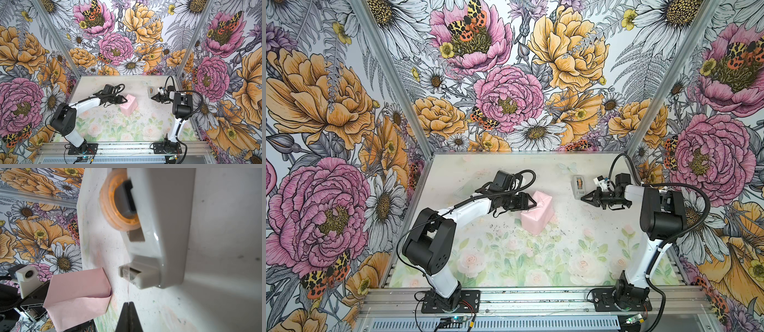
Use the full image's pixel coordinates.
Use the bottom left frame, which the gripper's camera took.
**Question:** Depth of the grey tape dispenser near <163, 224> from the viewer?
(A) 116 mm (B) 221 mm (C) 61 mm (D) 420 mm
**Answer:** (C)

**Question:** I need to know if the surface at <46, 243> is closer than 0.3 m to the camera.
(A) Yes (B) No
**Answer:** (B)

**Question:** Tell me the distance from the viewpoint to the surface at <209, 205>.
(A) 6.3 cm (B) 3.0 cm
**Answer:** (A)

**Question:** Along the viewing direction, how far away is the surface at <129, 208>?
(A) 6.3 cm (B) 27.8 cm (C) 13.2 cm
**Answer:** (A)

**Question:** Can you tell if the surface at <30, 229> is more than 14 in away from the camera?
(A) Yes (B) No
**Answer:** (A)

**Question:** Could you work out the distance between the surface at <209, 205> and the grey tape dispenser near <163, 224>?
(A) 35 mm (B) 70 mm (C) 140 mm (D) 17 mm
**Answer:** (A)

